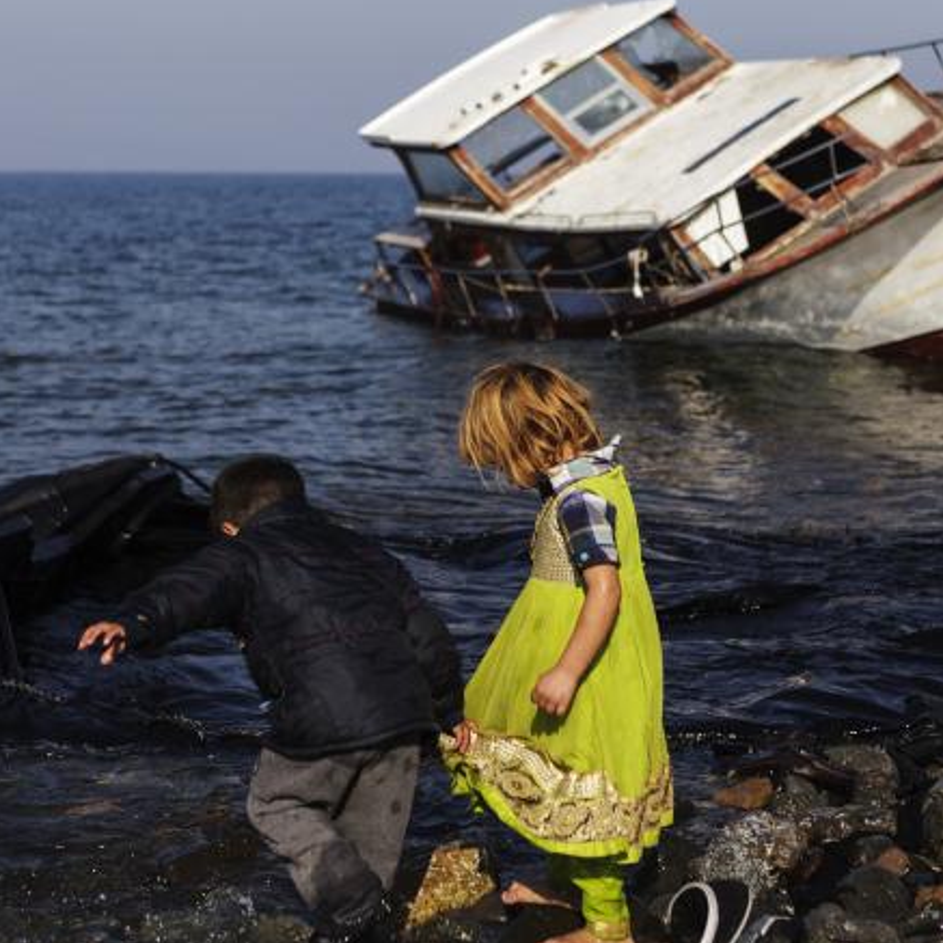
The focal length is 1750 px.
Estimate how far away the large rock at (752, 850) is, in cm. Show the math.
Edge pixels: (704, 850), (804, 850)
Real size ≈ 31.8 cm
Apparent size = 804 − 704 = 100 px
Distance from the camera = focal length × real size ÷ apparent size = 1750 × 31.8 ÷ 100 = 556.5 cm
